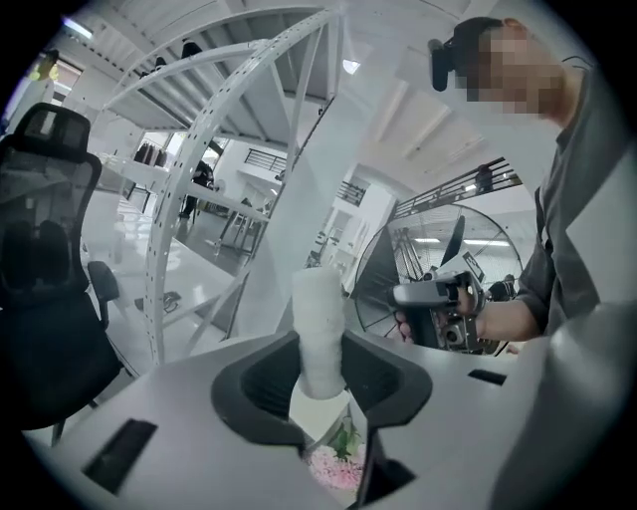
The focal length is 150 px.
Checking: how far is the point at <231, 191> from my camera right now? Reply in plain English. -> 482.5 centimeters from the camera.
Please compare the point at <206, 269> and the point at <295, 196> and say which is nearer to the camera. Reply in plain English. -> The point at <295, 196> is closer to the camera.
How far does the point at <449, 248> lie from the point of view of this shot? Reply in plain English. -> Estimated at 50.3 centimeters.
Give me the range from the camera to the point at <446, 190>. Reply in plain English. -> The depth is 302.8 centimeters.
Please report the distance between the lens and the point at <267, 131>. Reply in plain English. -> 66.6 centimeters, roughly.
What's the distance between the point at <303, 174> and the point at <267, 131>? Reply in plain English. -> Roughly 38.2 centimeters in a straight line.
For this image, determine the depth of the point at <303, 174>. Reply in plain English. -> I'd estimate 62.6 centimeters.
